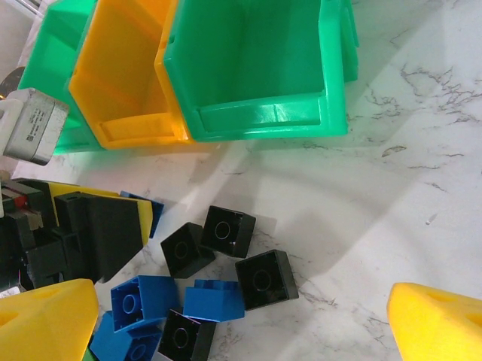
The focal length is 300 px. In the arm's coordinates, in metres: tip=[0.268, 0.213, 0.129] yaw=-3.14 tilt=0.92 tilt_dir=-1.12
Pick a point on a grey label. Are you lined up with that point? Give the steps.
Grey label: pixel (29, 123)
Where the gripper would land, going straight down: (334, 297)
Offset right in the picture ~ -0.138 m
Offset up in the picture ~ 0.096 m
Picture right, in the arm's axes = (cos(yaw), sin(yaw)) = (cos(-3.14), sin(-3.14)) = (-1.000, -0.002)
Picture up, in the arm's axes = (-sin(yaw), cos(yaw)) = (0.002, -1.000)
Move = offset right * picture right + offset up * picture up = -0.138 * (-1.000, -0.002) + 0.096 * (0.002, -1.000) = (0.138, -0.096) m
Target = tip + move = (0.268, 0.213) + (0.138, -0.096) = (0.406, 0.117) m
Length of the move = sqrt(0.138**2 + (-0.096)**2) = 0.168 m
Lined up (within 0.02 m)? 0.168 >= 0.02, so no
